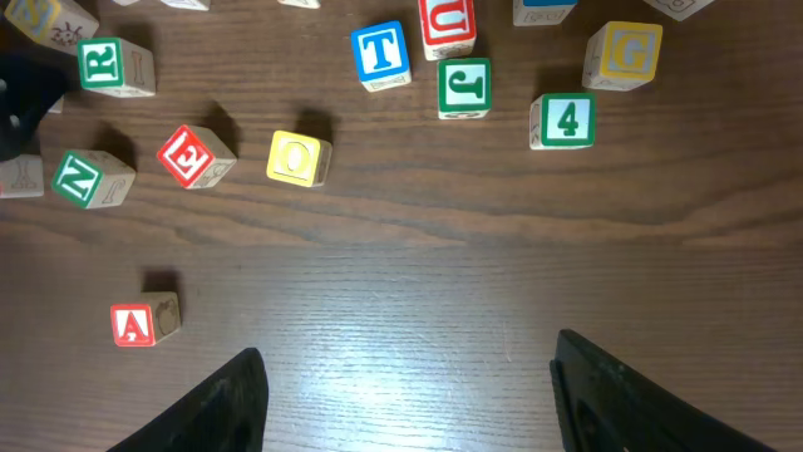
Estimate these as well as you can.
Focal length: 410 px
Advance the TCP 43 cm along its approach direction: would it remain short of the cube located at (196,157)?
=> nope
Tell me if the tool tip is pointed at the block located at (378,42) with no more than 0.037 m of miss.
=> nope
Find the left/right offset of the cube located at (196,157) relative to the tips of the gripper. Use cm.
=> 12.8 cm left
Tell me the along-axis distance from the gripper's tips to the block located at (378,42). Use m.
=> 0.187 m
